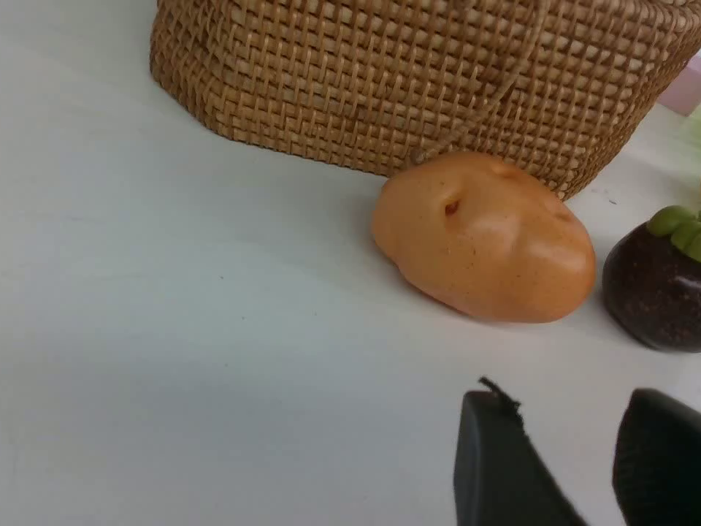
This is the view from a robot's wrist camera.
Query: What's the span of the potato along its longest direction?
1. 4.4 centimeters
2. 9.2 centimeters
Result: 2
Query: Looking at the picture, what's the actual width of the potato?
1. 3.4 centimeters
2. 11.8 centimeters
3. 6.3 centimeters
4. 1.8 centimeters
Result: 3
